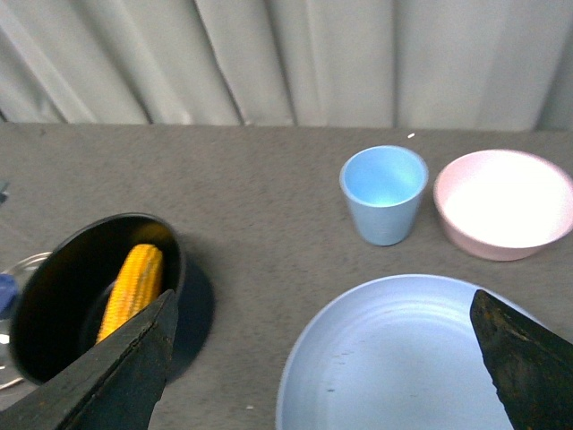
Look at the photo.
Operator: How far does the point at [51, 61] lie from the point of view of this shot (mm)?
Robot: 556 mm from the camera.
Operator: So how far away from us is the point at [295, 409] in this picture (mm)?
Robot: 283 mm.
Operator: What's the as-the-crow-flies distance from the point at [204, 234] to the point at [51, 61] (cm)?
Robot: Around 39.3 cm, point to point.
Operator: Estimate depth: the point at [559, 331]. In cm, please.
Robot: Somewhere near 29.6 cm.
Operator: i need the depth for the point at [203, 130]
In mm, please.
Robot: Maybe 588 mm.
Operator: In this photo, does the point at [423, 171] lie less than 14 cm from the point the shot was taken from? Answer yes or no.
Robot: no
